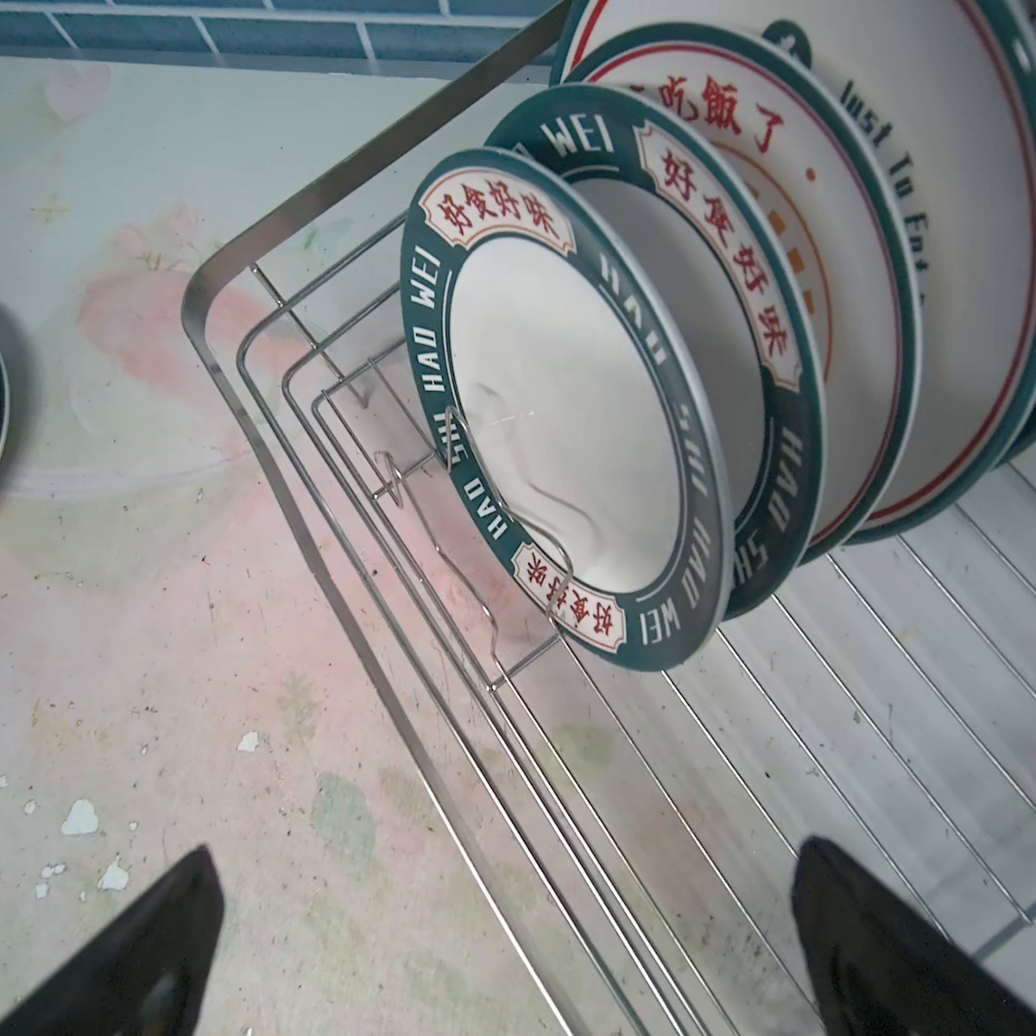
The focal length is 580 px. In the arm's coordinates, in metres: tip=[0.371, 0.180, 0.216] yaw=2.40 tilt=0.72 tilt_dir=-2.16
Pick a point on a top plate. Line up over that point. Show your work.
Top plate: pixel (931, 70)
Going straight down, the gripper lands at: (548, 756)
Offset right in the image ~ 0.102 m
Offset up in the image ~ 0.160 m
Image right, in the arm's axes = (cos(yaw), sin(yaw)) = (cos(2.40), sin(2.40)) = (-0.737, 0.675)
Image up, in the arm's axes = (-sin(yaw), cos(yaw)) = (-0.675, -0.737)
Move = offset right * image right + offset up * image up = 0.102 * (-0.737, 0.675) + 0.160 * (-0.675, -0.737) = (-0.183, -0.049) m
New position = tip + move = (0.371, 0.180) + (-0.183, -0.049) = (0.188, 0.131) m
Length of the move = sqrt((-0.183)**2 + (-0.049)**2) = 0.189 m
Already lined up (within 0.02 m)? 0.189 >= 0.02, so no
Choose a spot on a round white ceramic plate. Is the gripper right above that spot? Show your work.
Round white ceramic plate: pixel (581, 455)
Going straight down, the gripper lands at: (548, 756)
Offset right in the image ~ 0.020 m
Offset up in the image ~ 0.109 m
Image right, in the arm's axes = (cos(yaw), sin(yaw)) = (cos(2.40), sin(2.40)) = (-0.737, 0.675)
Image up, in the arm's axes = (-sin(yaw), cos(yaw)) = (-0.675, -0.737)
Move = offset right * image right + offset up * image up = 0.020 * (-0.737, 0.675) + 0.109 * (-0.675, -0.737) = (-0.088, -0.067) m
New position = tip + move = (0.371, 0.180) + (-0.088, -0.067) = (0.283, 0.113) m
Length of the move = sqrt((-0.088)**2 + (-0.067)**2) = 0.111 m
Lined up (within 0.02 m)? 0.111 >= 0.02, so no
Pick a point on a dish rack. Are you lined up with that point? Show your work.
Dish rack: pixel (1007, 699)
Going straight down, the gripper lands at: (548, 756)
Offset right in the image ~ 0.213 m
Offset up in the image ~ 0.025 m
Image right, in the arm's axes = (cos(yaw), sin(yaw)) = (cos(2.40), sin(2.40)) = (-0.737, 0.675)
Image up, in the arm's axes = (-sin(yaw), cos(yaw)) = (-0.675, -0.737)
Move = offset right * image right + offset up * image up = 0.213 * (-0.737, 0.675) + 0.025 * (-0.675, -0.737) = (-0.174, 0.125) m
New position = tip + move = (0.371, 0.180) + (-0.174, 0.125) = (0.197, 0.305) m
Length of the move = sqrt((-0.174)**2 + 0.125**2) = 0.214 m
Lined up (within 0.02 m)? 0.214 >= 0.02, so no
